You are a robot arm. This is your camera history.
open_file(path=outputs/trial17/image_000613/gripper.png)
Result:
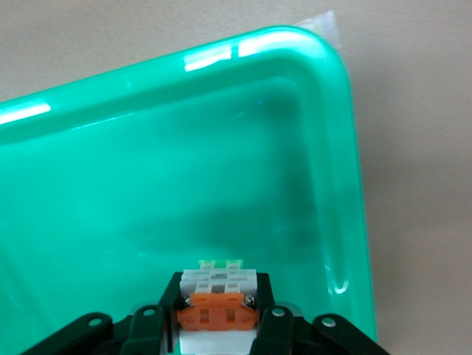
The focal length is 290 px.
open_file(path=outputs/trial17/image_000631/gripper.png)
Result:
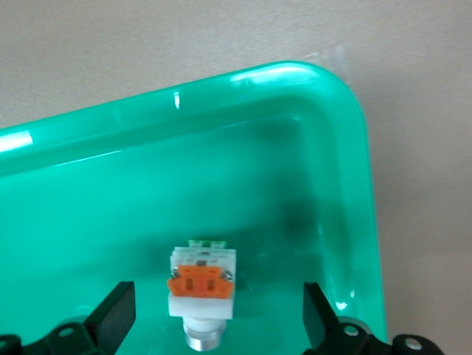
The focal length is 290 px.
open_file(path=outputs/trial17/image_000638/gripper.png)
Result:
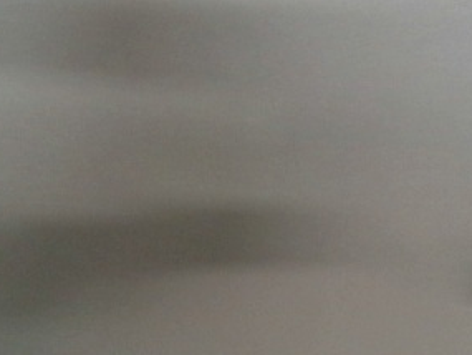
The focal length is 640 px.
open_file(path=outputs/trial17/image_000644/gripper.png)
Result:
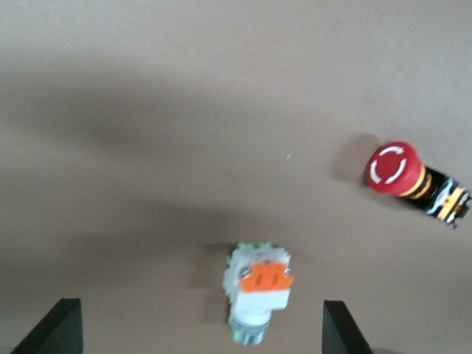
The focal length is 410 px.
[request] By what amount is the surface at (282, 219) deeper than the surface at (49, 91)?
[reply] 0.08 metres.
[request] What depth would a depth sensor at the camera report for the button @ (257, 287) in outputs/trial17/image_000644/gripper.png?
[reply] 0.26 metres.
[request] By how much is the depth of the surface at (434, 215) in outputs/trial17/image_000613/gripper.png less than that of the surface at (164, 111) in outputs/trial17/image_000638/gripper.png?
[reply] 0.07 metres.
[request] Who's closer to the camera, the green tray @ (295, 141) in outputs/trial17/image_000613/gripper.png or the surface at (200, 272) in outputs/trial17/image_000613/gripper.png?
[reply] The surface at (200, 272) in outputs/trial17/image_000613/gripper.png.
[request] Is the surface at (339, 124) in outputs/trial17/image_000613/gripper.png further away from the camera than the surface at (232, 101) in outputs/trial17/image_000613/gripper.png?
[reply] Nope.
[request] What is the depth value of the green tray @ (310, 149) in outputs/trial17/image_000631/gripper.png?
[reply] 0.16 metres.
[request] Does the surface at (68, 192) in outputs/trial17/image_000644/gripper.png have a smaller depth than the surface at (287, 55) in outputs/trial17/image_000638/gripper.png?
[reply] Yep.
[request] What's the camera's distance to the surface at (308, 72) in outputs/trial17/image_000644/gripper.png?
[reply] 0.26 metres.
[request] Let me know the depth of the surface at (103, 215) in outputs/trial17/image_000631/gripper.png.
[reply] 0.18 metres.
